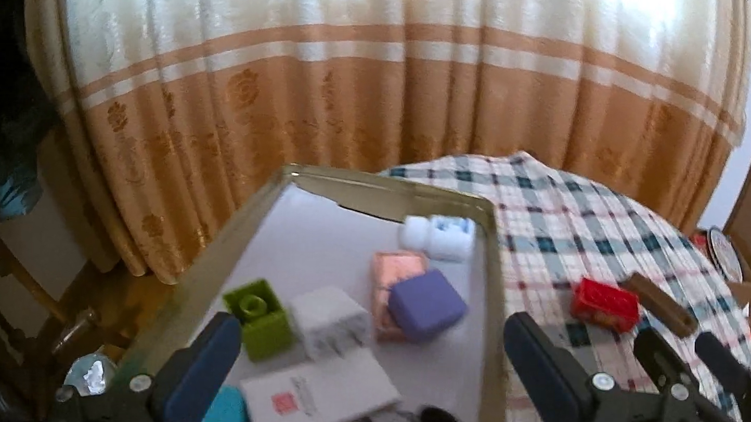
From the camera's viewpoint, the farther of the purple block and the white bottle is the white bottle.
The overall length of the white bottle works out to 2 in.
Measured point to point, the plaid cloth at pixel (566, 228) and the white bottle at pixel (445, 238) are 7 in apart.
